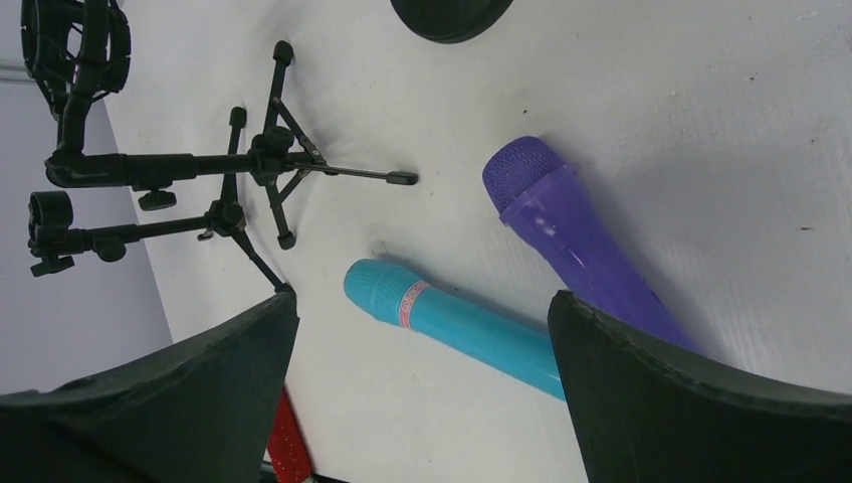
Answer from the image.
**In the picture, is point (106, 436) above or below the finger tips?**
In the picture, point (106, 436) is below the finger tips.

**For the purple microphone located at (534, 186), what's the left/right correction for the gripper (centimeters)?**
Roughly 5.6 centimeters right for the purple microphone located at (534, 186).

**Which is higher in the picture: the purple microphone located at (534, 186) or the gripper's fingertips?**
In the picture, the purple microphone located at (534, 186) appears higher than the gripper's fingertips.

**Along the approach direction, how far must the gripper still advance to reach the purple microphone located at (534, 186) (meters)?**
Estimated 0.083 meters.

